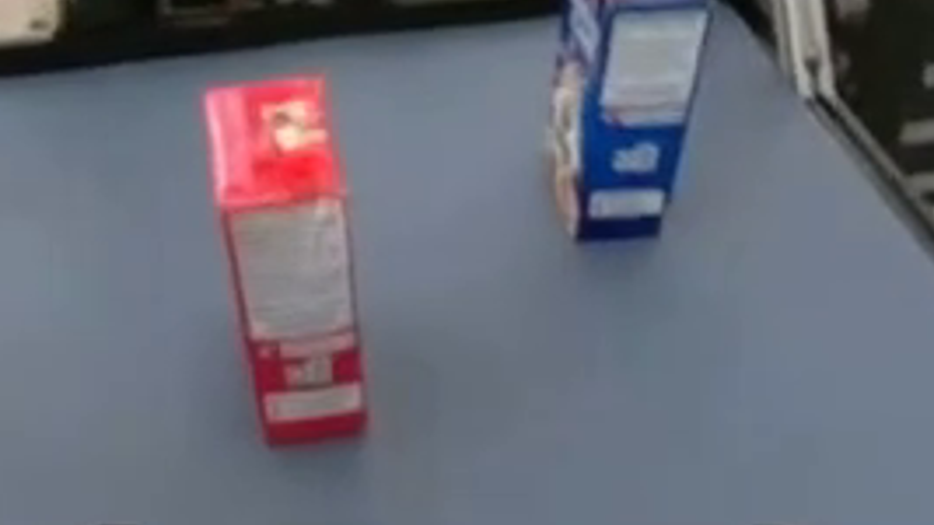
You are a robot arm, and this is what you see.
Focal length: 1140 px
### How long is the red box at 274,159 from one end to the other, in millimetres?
133

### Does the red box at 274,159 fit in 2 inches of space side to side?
Yes.

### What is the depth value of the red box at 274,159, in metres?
0.367

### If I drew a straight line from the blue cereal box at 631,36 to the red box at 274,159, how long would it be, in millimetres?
170

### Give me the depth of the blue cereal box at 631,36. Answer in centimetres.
44.7

